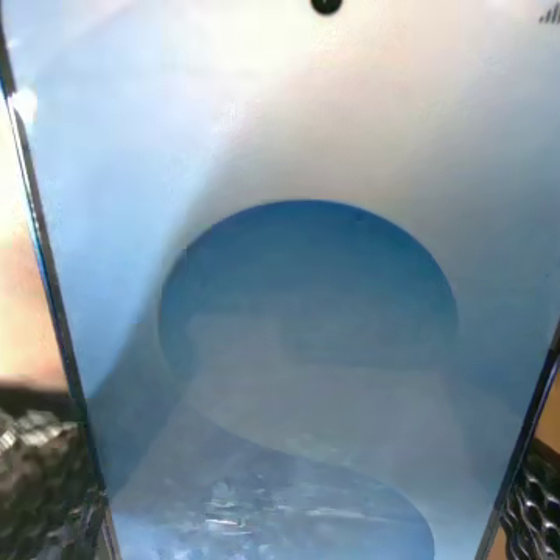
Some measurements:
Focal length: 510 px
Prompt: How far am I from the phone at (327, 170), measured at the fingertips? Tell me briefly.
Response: The distance from the fingertips to the phone at (327, 170) is 57 millimeters.

